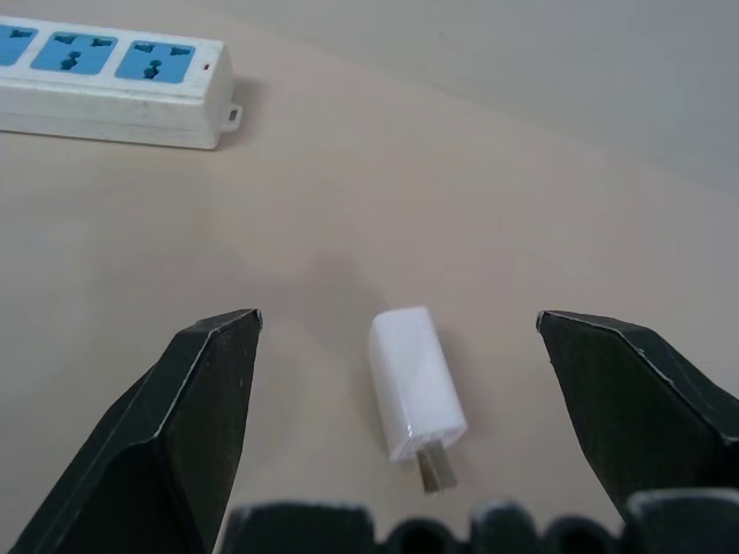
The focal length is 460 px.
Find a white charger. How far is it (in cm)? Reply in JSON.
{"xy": [416, 383], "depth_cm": 16.9}
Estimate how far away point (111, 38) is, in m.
0.246
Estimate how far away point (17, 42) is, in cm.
23.5
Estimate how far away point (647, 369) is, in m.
0.068
